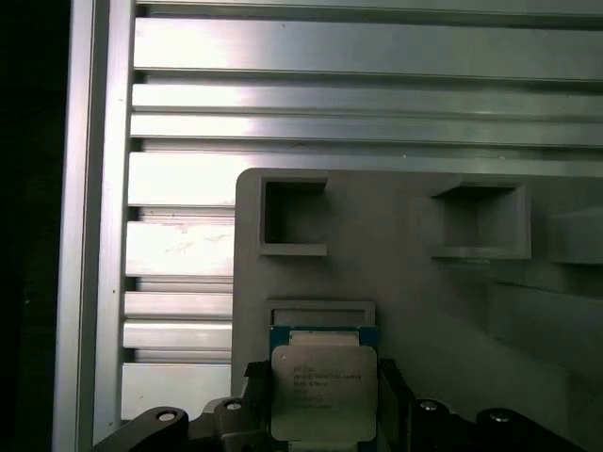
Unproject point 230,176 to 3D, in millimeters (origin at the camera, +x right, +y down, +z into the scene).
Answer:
(-40, -31, 215)

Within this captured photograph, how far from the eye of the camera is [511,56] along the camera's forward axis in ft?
0.723

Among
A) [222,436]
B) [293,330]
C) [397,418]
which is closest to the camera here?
[222,436]

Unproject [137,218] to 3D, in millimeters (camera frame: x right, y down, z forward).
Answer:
(-94, -6, 215)

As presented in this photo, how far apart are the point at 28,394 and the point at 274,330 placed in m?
1.214

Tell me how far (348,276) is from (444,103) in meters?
0.117

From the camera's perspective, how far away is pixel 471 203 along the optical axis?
0.208 metres

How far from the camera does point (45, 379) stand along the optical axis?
103.2 cm

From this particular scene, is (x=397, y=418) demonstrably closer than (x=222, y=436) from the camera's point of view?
No

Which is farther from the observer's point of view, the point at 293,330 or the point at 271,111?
the point at 271,111

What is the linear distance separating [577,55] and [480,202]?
0.114 m

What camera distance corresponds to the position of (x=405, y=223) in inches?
8.20

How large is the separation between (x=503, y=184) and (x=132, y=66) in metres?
0.211

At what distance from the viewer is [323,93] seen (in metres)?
0.218

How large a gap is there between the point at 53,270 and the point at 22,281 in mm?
90

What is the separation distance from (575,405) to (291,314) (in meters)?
0.167

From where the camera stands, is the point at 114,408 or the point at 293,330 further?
the point at 114,408

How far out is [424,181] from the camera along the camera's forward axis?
21.0 centimetres

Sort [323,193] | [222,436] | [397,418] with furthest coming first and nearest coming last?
[323,193]
[397,418]
[222,436]

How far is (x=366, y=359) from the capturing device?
150 millimetres

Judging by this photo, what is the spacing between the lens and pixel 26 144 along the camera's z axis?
1043 mm

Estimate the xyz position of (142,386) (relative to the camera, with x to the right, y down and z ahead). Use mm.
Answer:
(-88, 88, 208)

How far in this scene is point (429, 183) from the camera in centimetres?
21.0
